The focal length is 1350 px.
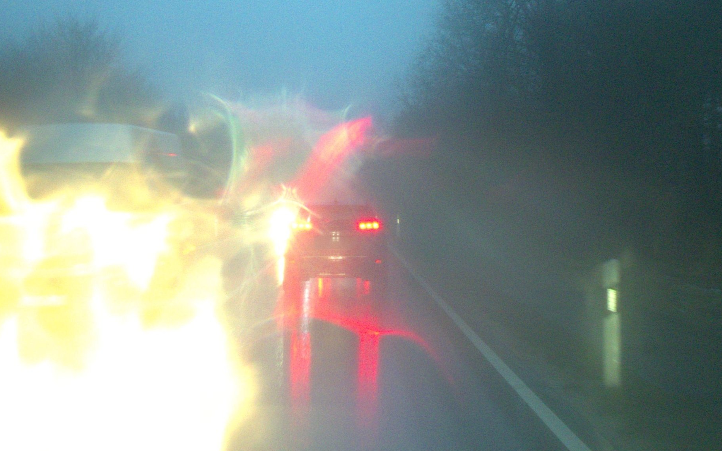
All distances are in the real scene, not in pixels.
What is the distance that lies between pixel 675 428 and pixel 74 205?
9.77 metres

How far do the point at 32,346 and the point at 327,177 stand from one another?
6.08 meters

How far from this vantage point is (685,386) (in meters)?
10.9

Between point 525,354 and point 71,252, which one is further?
point 71,252

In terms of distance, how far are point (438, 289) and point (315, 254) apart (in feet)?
6.63

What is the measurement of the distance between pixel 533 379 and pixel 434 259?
32.2ft

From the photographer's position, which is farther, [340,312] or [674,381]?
[340,312]

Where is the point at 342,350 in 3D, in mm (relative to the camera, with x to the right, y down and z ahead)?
(-292, 1952, 21294)

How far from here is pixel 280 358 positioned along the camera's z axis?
21.1 metres

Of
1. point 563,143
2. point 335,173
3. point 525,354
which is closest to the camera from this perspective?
point 525,354

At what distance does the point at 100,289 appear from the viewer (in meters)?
17.0

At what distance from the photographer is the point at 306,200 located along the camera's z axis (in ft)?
69.8

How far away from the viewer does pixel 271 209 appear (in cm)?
2133

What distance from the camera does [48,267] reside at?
1700 centimetres

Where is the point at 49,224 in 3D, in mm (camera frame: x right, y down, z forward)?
(-3977, -8, 17250)

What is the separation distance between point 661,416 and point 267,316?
1158 cm

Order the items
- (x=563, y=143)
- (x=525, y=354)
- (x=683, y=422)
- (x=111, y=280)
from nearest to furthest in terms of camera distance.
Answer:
(x=683, y=422), (x=525, y=354), (x=111, y=280), (x=563, y=143)

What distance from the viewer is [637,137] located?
49.6m

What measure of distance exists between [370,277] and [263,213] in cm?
196

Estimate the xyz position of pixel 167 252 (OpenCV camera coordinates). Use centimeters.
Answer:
(-248, 35, 1738)

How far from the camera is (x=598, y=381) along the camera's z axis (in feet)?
37.6

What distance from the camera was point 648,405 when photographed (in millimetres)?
10509

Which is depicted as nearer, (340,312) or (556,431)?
(556,431)
